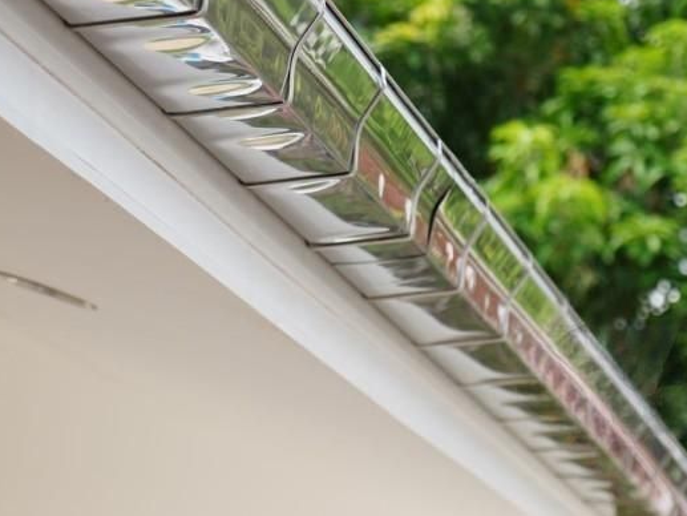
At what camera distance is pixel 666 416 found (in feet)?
24.3

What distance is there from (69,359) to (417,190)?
36.1 inches

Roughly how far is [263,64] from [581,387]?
5.94 ft

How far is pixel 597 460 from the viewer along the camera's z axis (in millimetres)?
3975

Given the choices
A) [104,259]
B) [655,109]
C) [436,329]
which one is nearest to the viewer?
[104,259]

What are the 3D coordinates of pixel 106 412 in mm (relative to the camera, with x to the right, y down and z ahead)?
(-404, 264, 3509)

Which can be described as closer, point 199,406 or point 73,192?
point 73,192

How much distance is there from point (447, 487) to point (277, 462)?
1.04 ft

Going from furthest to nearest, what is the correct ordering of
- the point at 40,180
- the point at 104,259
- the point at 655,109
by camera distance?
the point at 655,109
the point at 104,259
the point at 40,180

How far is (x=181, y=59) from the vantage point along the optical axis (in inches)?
71.8

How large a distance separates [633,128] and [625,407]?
3.30 metres

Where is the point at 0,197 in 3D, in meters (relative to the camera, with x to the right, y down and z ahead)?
(-0.34, -0.06, 2.01)

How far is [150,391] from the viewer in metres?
3.27

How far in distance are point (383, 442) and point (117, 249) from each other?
1.21 metres

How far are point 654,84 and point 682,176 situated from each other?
1.35 ft

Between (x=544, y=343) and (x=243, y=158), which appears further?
(x=544, y=343)

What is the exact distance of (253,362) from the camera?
9.08 feet

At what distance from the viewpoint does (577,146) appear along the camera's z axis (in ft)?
24.5

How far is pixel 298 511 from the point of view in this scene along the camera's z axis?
14.0 ft

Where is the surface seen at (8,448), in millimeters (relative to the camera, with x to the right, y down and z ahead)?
(-603, 343, 3703)

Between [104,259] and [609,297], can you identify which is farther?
[609,297]

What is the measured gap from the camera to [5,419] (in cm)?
353

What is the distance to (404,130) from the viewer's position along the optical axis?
237 centimetres
